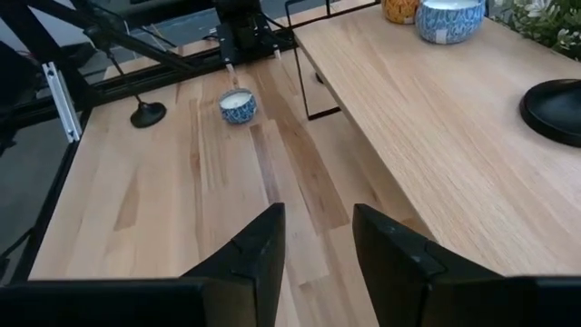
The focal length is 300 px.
[request] Tell me where the plant is, measured from the fingertips: x, y, z in cm, camera axes x forward, y left, z up.
[reply] (14.7, -20.8, 14.6)
